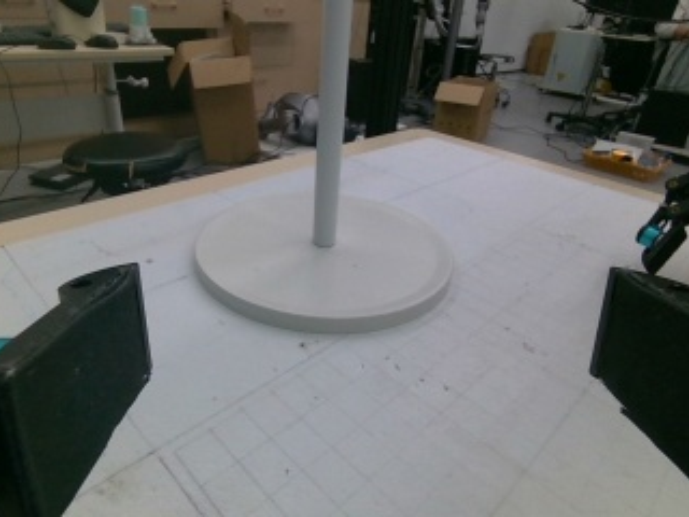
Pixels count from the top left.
Along the viewing direction, how far away is the point at 35,110? No need to be exact.
Answer: 173 cm
Is distance camera to the point at 311,37 smaller than 130 cm? Yes or no?
Answer: No
If you measured straight from the point at 399,343 to the point at 35,110 with a ruler, what would you get? No need to be exact.
Answer: 199 cm
How far from the camera would you say the point at 147,246 is? No need to be exact.
Answer: 38 cm
I'd like the distance from the camera to the point at 507,220. No need to be exact.
Answer: 50 cm
What depth does the camera see the point at 160,304 at? No need to be exact.
Answer: 31 cm
What's the distance to the point at 106,261 from the camera position? No need to be exact.
Answer: 35 cm
Measure the point at 160,304 to the point at 147,246, straight line. No need to be exact.
Answer: 9 cm
